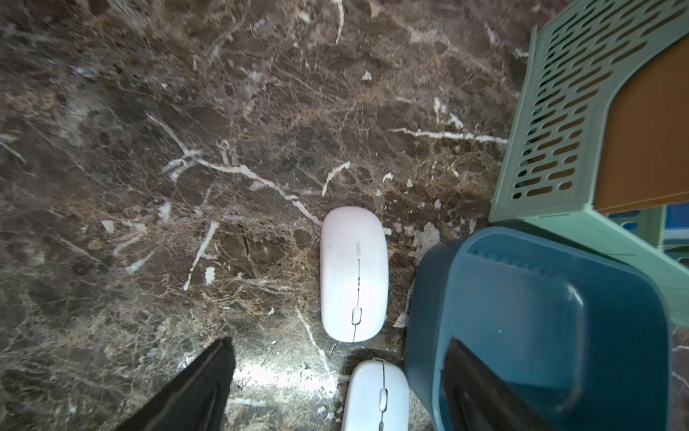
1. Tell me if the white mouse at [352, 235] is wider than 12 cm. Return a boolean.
False
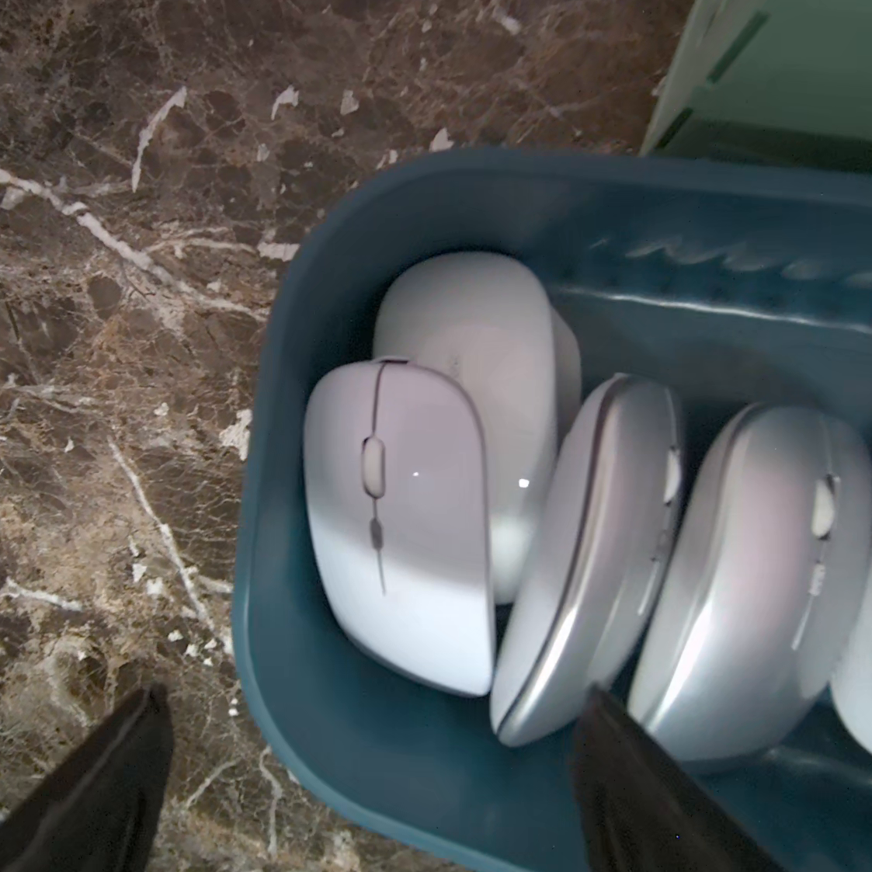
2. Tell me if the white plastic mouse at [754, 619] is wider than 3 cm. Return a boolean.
True
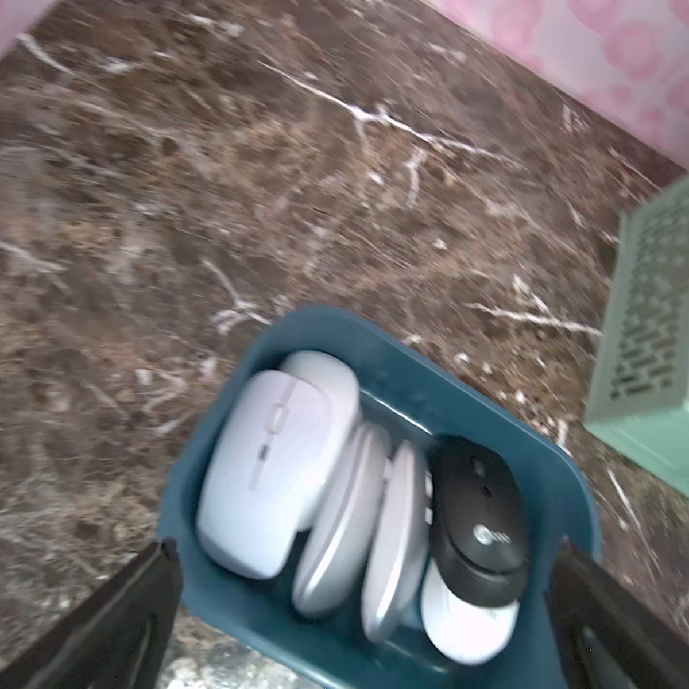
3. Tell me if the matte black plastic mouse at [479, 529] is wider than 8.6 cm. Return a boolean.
False
